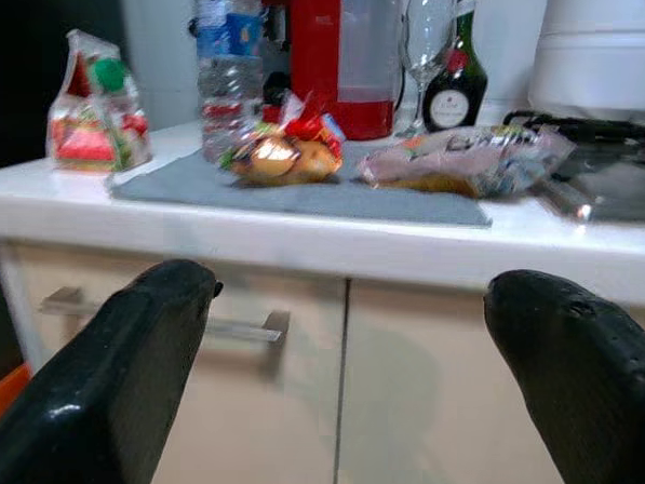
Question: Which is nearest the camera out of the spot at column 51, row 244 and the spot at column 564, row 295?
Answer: the spot at column 564, row 295

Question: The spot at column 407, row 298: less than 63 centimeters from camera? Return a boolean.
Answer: true

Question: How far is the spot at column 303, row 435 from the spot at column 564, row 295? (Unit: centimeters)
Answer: 36.2 centimeters

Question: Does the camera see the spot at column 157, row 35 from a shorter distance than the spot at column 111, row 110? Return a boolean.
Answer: false

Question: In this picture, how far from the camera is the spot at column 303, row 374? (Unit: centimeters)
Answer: 36.5 centimeters

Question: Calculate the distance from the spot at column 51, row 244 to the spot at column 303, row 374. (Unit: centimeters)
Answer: 23.2 centimeters

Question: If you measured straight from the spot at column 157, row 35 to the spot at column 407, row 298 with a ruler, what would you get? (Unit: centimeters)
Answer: 80.4 centimeters

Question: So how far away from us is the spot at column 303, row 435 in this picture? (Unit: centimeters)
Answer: 39.5 centimeters

